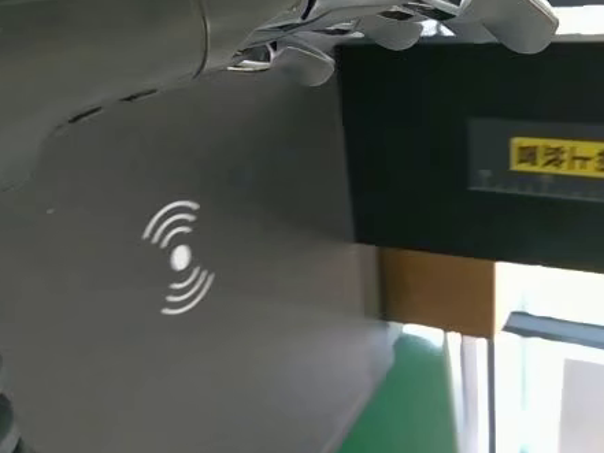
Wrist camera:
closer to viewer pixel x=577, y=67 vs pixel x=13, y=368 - pixel x=13, y=368
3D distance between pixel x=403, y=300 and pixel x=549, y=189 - 20.2 centimetres
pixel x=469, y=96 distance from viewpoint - 34.3 centimetres
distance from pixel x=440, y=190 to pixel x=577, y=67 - 11.8 centimetres
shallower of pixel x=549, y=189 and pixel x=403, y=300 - pixel x=549, y=189
